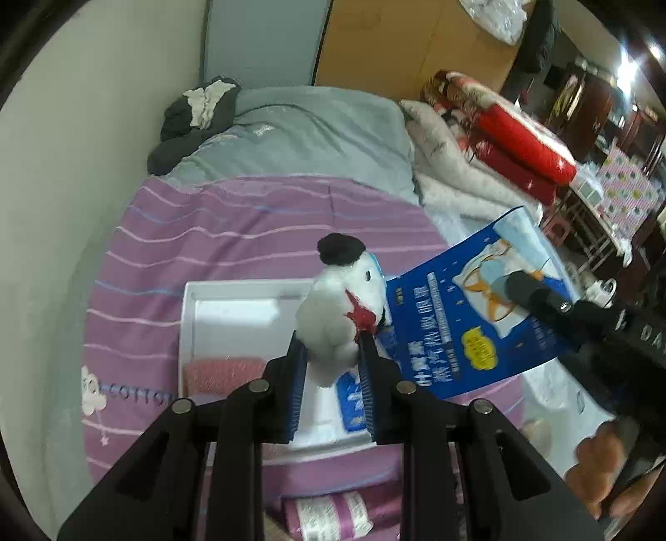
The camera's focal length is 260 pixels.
**Which one is closer up, point column 371, row 135 or point column 190, row 418?**
That would be point column 190, row 418.

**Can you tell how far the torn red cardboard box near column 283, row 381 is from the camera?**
I can't find the torn red cardboard box in this picture.

**Please estimate how far point column 374, row 490 lies from point column 371, row 380.**
About 21.7 cm.

